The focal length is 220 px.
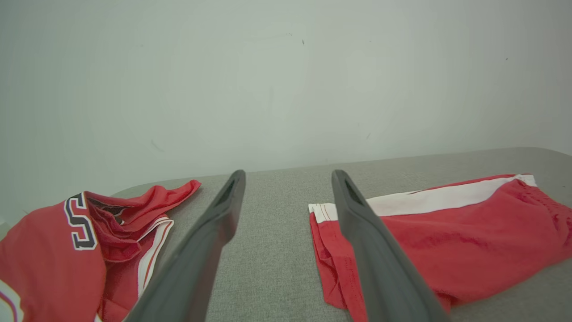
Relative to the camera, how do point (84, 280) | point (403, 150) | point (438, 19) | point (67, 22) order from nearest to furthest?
point (84, 280) → point (67, 22) → point (438, 19) → point (403, 150)

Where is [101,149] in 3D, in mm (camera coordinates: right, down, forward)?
(-451, -14, 527)

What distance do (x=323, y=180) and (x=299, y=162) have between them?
21.9 cm

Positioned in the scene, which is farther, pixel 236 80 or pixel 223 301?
pixel 236 80

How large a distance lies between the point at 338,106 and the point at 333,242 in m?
0.38

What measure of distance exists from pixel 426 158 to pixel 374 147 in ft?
0.53

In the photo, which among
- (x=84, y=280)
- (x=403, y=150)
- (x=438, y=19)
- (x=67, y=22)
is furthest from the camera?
(x=403, y=150)

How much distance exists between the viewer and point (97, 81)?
18.52 inches

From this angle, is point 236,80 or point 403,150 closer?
point 236,80

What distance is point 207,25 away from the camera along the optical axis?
1.480ft

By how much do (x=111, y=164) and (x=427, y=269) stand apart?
67.4 centimetres

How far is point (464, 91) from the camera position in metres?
0.55

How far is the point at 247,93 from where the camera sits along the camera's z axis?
510mm

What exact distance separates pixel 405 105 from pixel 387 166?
235mm

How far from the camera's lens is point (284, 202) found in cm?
31.8

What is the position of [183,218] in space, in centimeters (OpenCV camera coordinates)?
(-14.0, 8.8, 30.3)

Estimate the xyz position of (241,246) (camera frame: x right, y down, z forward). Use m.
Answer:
(-0.048, 0.104, 0.249)

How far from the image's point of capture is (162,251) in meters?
0.25

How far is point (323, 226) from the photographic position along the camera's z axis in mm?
258

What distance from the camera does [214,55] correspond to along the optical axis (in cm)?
47.4

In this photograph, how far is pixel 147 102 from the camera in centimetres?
49.8

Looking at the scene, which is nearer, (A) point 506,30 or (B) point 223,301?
(B) point 223,301

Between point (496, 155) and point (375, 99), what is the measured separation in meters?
0.28
